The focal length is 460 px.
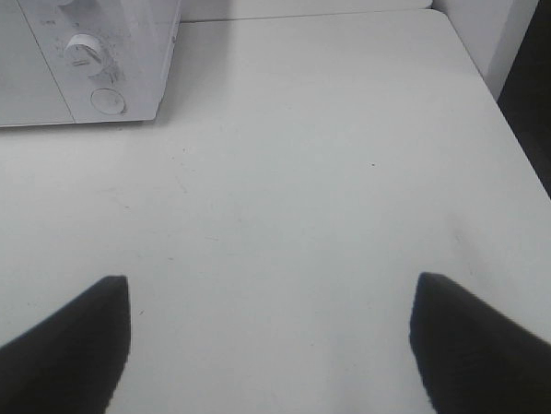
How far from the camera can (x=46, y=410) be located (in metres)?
0.08

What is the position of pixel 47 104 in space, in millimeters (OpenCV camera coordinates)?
(-250, -112, 501)

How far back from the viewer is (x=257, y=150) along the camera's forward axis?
0.51 m

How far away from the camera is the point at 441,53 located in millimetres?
615

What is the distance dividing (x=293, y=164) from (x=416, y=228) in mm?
142

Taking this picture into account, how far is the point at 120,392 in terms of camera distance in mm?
353

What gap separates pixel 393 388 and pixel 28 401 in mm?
319

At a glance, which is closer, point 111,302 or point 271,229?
point 111,302

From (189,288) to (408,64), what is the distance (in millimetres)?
411

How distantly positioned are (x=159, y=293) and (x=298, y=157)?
20.5 centimetres

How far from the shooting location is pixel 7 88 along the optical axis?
0.48 m

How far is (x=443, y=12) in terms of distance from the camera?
0.68m

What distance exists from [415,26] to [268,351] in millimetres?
516

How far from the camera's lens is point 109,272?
0.42 meters

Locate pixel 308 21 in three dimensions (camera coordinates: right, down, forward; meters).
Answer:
(0.049, -0.275, 0.676)

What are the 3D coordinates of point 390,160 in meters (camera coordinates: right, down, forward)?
(0.123, -0.049, 0.492)

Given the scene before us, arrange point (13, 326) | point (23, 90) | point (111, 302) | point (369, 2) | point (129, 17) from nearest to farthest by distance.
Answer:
point (111, 302) < point (13, 326) < point (129, 17) < point (23, 90) < point (369, 2)

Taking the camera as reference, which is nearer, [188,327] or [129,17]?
[188,327]

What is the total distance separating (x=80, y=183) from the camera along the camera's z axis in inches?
19.21

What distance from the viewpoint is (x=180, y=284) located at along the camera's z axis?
0.41 m

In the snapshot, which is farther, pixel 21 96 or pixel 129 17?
pixel 21 96

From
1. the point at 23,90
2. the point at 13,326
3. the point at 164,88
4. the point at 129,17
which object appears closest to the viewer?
the point at 13,326

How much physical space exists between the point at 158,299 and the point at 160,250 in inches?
1.96
